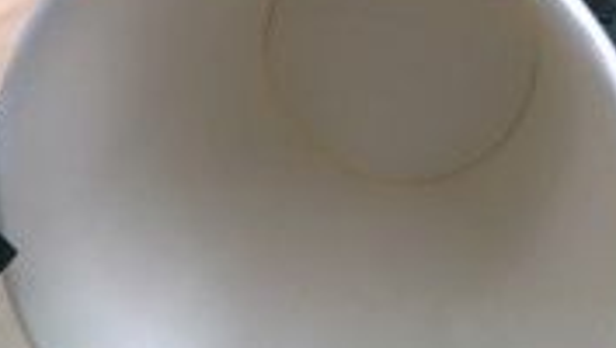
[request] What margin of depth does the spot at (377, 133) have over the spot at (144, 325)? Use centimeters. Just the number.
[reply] 2.6
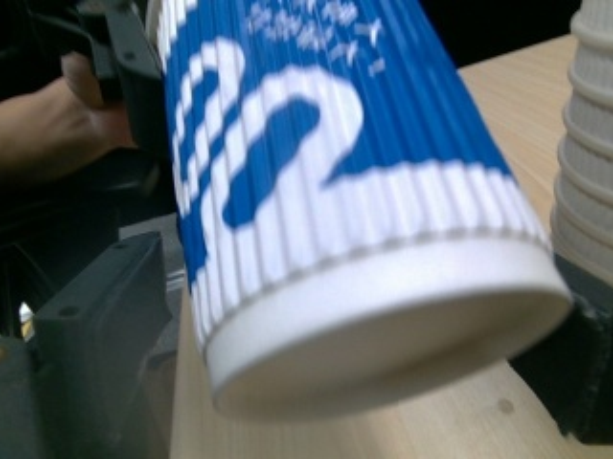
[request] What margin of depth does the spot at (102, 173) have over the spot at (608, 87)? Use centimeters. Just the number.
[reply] 23.6
